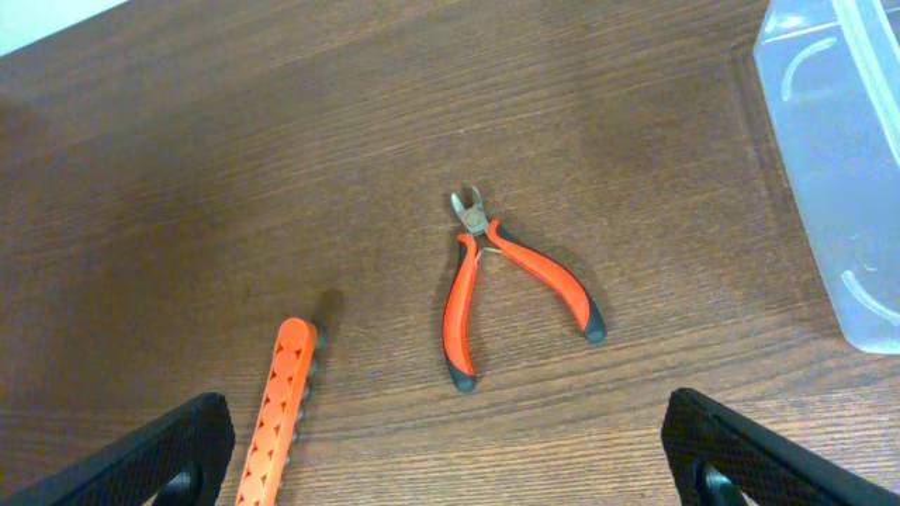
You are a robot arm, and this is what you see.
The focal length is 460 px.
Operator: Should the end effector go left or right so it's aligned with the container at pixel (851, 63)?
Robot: right
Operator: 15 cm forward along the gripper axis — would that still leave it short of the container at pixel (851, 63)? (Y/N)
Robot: N
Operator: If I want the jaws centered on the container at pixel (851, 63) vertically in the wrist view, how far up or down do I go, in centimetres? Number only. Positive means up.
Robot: 6.4
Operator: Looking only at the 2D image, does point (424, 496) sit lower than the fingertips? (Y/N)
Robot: Y
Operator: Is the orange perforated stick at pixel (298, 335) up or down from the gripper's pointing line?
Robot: down
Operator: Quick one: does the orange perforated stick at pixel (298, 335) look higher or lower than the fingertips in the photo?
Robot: higher
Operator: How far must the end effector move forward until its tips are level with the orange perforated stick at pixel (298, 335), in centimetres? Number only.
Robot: 13.6
